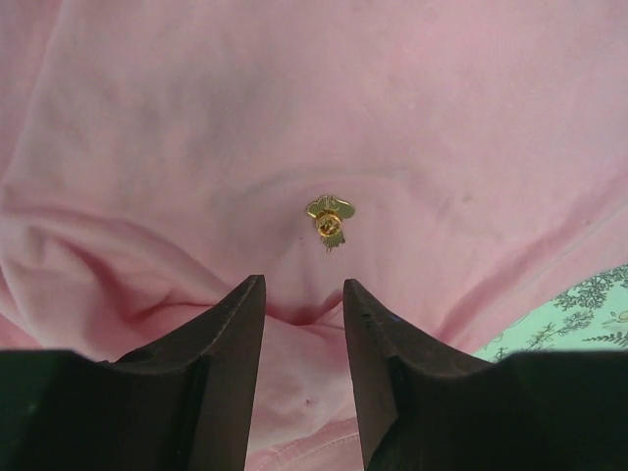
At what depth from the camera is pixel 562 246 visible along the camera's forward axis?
0.630ft

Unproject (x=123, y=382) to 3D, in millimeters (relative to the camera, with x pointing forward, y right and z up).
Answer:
(42, -20, -16)

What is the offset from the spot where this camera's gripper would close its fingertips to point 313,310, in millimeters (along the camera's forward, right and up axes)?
(65, 5, -22)

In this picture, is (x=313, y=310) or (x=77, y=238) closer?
(x=77, y=238)

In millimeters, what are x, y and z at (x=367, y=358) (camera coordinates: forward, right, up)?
(91, 14, -28)

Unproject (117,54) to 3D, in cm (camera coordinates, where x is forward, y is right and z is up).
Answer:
(13.4, -6.7, 6.5)

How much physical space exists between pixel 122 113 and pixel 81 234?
5.2cm

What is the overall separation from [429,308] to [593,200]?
0.10 m

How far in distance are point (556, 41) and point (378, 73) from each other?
0.07 metres

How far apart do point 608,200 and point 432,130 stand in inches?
3.86

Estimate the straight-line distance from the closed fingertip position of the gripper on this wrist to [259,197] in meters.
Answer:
0.05

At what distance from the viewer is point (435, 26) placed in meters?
0.14

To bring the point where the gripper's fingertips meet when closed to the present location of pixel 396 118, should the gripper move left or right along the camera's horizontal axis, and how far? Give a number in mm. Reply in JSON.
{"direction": "right", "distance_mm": 39}

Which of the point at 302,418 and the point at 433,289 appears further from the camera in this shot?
the point at 433,289

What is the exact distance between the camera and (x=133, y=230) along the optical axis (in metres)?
0.17

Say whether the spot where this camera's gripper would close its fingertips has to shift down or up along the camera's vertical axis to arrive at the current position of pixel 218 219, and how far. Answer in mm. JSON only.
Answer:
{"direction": "up", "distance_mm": 27}

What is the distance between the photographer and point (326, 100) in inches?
6.00

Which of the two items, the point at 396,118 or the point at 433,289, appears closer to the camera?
the point at 396,118

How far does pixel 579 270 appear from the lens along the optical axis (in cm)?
20.3

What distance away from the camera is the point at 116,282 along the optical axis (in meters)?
0.18

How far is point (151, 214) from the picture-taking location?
0.18 m

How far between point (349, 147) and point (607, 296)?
7.26 inches

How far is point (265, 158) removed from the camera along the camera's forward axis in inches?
6.49

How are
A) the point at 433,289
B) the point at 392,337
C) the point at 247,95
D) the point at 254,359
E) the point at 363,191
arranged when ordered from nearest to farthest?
the point at 392,337
the point at 254,359
the point at 247,95
the point at 363,191
the point at 433,289

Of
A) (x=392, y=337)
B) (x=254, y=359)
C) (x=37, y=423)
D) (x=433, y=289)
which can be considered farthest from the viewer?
(x=433, y=289)

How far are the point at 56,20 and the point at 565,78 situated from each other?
0.617 ft

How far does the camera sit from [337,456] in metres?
0.19
